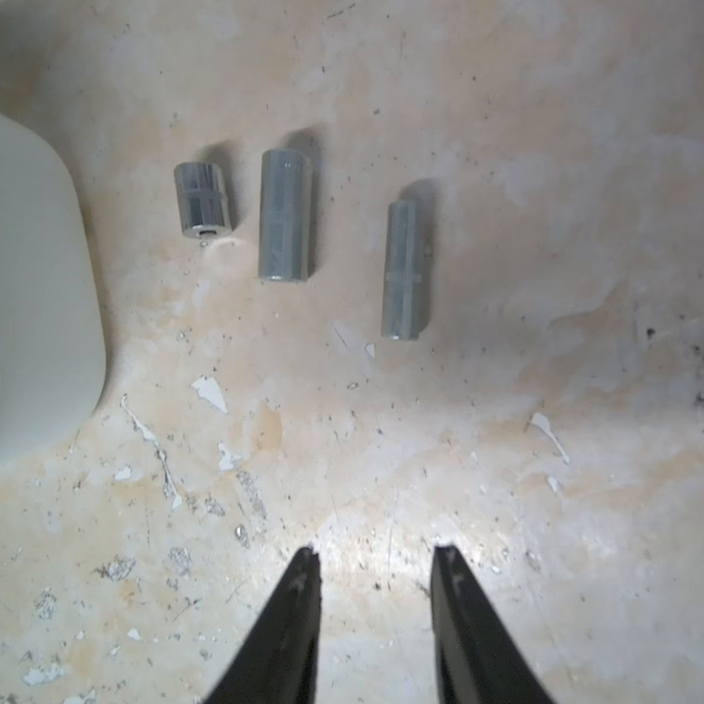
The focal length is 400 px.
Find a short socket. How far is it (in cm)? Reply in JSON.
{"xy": [201, 196], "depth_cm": 16.1}
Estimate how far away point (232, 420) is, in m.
0.182
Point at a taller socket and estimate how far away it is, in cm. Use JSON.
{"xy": [284, 176], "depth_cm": 15.1}
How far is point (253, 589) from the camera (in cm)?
18.4
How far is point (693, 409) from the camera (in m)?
0.140
